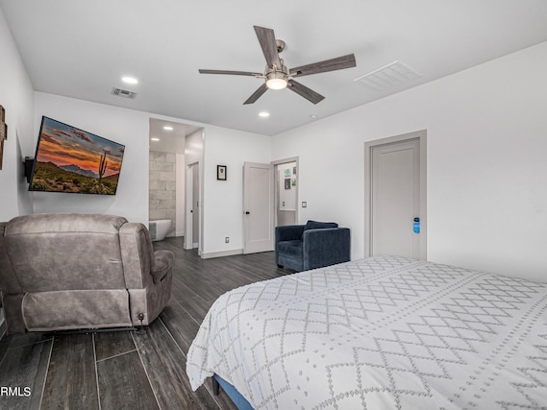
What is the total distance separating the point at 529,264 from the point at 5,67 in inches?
211

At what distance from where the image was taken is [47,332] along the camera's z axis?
2.17m

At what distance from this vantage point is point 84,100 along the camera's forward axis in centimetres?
391

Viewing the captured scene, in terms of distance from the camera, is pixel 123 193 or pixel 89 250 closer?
pixel 89 250

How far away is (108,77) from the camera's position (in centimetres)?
317

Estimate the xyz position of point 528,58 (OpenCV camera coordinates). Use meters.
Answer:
(2.58, -1.49, 2.57)

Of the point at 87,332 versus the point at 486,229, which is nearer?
the point at 87,332

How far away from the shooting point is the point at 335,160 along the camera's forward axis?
4531mm

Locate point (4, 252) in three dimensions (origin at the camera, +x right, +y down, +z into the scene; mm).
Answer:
(-1919, 335, 1768)

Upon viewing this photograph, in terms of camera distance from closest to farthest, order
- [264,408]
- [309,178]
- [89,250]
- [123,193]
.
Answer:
[264,408]
[89,250]
[123,193]
[309,178]

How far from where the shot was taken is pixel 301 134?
17.1 feet

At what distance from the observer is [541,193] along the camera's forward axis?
251 cm

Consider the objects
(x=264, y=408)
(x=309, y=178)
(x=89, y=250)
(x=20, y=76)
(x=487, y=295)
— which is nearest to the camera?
(x=264, y=408)

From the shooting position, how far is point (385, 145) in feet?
12.6

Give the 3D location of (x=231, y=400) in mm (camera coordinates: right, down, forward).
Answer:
(-253, 1170, 1494)

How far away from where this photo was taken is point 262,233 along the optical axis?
5.84 meters

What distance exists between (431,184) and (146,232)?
338cm

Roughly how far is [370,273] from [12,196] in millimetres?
3645

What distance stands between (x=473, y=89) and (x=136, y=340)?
170 inches

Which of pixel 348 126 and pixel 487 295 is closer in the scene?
pixel 487 295

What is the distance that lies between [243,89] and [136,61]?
4.30 ft

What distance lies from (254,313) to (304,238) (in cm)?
252

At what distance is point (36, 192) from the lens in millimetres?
3647
